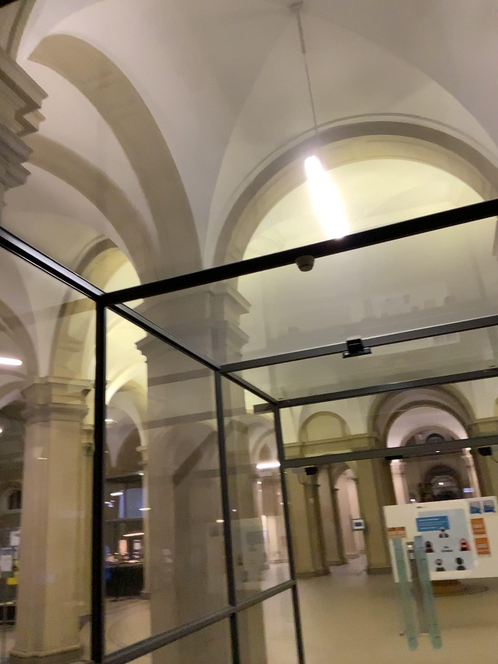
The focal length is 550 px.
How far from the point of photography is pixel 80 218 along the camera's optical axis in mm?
2818

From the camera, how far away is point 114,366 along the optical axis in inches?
139

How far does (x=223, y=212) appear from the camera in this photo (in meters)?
2.83

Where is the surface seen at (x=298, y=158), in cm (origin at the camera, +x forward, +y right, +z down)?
(246, 22, -74)

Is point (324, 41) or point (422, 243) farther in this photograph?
point (422, 243)

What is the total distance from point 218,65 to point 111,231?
1195mm

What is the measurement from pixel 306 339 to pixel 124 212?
2.49m

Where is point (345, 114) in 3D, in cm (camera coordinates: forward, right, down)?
(223, 39, -85)

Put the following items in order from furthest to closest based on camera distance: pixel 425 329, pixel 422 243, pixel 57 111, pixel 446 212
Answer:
pixel 425 329 > pixel 422 243 > pixel 446 212 > pixel 57 111

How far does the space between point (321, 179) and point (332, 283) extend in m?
1.20

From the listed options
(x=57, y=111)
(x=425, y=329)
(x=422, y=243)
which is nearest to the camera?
(x=57, y=111)

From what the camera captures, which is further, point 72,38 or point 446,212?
point 446,212

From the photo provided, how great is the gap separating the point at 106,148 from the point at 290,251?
1.29m

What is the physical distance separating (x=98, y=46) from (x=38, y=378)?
3.26m

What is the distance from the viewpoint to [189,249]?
316cm

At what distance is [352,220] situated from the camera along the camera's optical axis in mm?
3043

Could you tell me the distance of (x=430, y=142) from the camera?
2471 mm

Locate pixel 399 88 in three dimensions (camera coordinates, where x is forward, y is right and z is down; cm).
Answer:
(211, 58, -90)

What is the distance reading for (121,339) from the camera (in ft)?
11.8

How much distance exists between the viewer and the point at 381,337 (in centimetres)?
490

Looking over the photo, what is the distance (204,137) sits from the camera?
2301mm

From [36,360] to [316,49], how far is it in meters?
3.45
